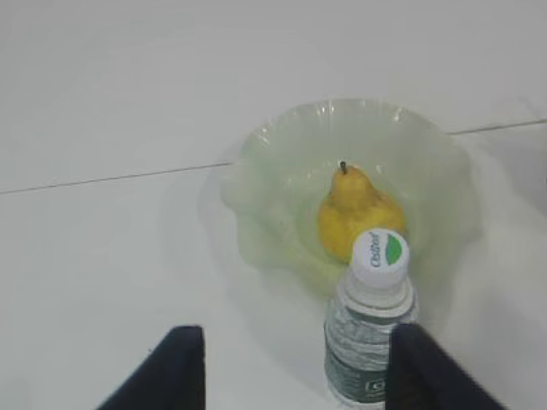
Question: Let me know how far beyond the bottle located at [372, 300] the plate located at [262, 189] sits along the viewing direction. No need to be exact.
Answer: About 22 centimeters.

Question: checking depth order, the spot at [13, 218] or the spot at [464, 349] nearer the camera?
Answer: The spot at [464, 349].

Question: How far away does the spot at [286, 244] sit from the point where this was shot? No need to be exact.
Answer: About 57 centimeters.

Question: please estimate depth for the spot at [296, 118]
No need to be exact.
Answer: About 62 centimeters.

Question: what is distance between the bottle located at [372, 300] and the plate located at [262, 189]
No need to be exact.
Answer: About 24 centimeters.

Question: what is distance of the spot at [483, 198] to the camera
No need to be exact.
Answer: About 60 centimeters.

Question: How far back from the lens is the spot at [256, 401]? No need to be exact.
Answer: About 50 centimeters.

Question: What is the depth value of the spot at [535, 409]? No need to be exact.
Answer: About 48 centimeters.

